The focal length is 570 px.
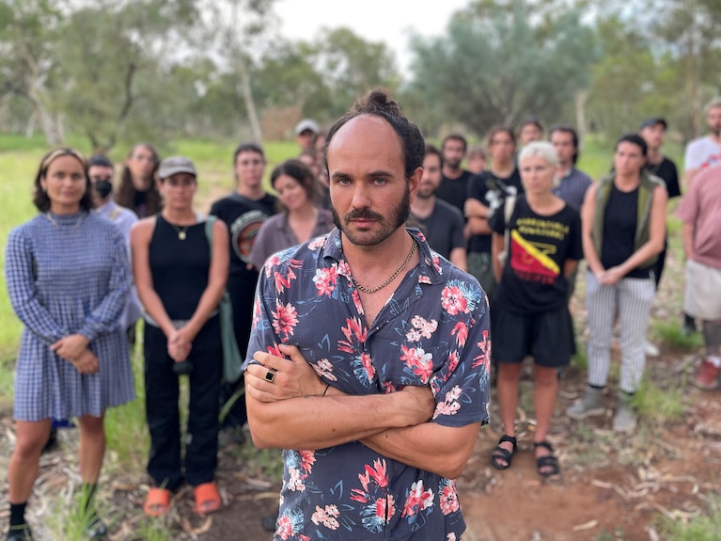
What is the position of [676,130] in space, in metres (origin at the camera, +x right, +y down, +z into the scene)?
(11.77, -5.22, 21.20)

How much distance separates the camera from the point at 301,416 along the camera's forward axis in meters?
1.53

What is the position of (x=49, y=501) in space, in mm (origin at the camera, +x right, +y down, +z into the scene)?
(-1848, 1374, 3425)

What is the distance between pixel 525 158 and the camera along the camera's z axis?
11.7 ft

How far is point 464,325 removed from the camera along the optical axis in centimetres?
159

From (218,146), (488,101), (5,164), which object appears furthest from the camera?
(218,146)

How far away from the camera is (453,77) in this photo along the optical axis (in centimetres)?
2244

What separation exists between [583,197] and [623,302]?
114cm

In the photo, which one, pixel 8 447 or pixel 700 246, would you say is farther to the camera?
pixel 700 246

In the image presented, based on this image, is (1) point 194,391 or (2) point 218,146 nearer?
(1) point 194,391

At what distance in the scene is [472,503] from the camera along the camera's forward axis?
3.46 metres

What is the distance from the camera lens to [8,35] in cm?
2891

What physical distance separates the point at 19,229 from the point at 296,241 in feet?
4.89

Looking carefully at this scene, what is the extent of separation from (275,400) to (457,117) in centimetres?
2312

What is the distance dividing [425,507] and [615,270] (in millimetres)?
2903

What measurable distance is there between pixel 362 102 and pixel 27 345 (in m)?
2.33

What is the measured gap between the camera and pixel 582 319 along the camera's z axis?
20.7 feet

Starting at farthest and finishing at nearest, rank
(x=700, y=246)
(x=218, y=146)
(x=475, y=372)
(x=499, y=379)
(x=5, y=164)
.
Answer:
(x=218, y=146) > (x=5, y=164) > (x=700, y=246) > (x=499, y=379) > (x=475, y=372)

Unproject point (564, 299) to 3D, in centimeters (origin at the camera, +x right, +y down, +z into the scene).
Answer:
(131, 19, 366)

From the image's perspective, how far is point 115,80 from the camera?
20.4 m

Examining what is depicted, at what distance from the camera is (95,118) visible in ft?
67.2

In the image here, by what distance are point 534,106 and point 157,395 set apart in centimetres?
2308

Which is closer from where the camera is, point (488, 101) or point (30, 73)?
point (488, 101)
